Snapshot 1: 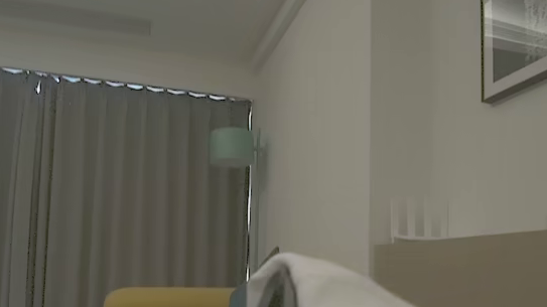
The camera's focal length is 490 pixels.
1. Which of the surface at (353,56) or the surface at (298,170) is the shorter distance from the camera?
surface at (353,56)
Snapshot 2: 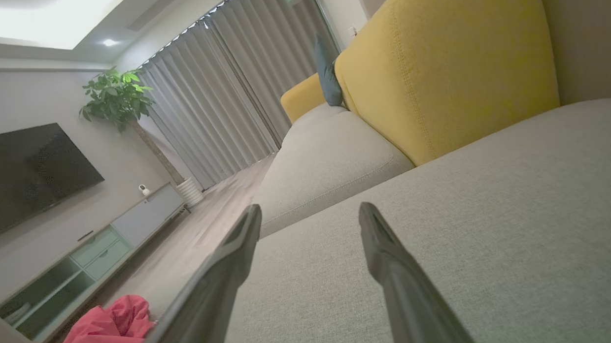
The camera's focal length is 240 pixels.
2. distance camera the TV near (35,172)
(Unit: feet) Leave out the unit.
6.7
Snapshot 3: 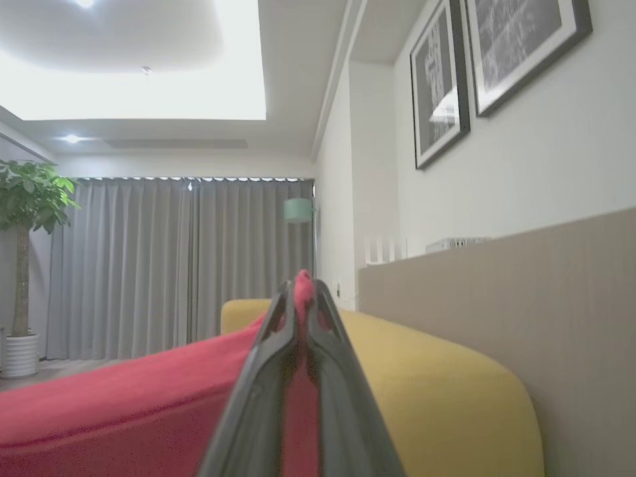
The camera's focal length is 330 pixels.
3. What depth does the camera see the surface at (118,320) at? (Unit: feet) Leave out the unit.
11.2
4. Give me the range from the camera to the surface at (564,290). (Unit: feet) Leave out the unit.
1.7
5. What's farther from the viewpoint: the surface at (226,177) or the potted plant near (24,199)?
surface at (226,177)
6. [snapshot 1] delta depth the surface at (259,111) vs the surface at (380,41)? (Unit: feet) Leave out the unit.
5.6
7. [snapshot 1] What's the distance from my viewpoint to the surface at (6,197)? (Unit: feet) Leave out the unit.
10.6
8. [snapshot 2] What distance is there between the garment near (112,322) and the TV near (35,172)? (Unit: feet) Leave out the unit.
8.7
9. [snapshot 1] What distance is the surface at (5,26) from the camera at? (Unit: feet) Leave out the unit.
11.5
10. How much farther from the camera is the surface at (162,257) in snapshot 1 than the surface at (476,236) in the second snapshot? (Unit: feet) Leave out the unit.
10.4
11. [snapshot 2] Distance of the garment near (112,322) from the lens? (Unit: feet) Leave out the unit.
1.2
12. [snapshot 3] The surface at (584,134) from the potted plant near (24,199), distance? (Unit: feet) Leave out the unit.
12.2
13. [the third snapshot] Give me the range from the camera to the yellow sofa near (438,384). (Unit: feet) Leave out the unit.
1.6
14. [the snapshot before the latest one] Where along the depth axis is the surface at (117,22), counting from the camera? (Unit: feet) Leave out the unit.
9.8
